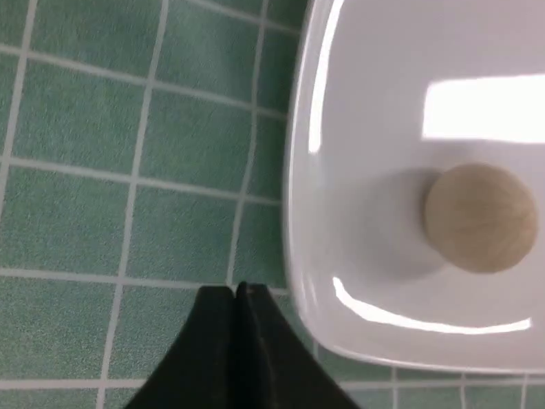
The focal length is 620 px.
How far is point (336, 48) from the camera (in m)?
0.273
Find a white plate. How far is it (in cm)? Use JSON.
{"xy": [472, 53], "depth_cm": 31.1}
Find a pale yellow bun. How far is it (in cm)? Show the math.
Location: (481, 211)
Endpoints: (481, 164), (481, 272)
Size in pixels = 272 − 164 = 108 px
Actual size ≈ 4.8 cm
Distance = focal length × actual size ÷ size in pixels = 620 × 4.8 ÷ 108 = 27.6 cm
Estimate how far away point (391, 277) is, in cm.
28.5
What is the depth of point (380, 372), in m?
0.288
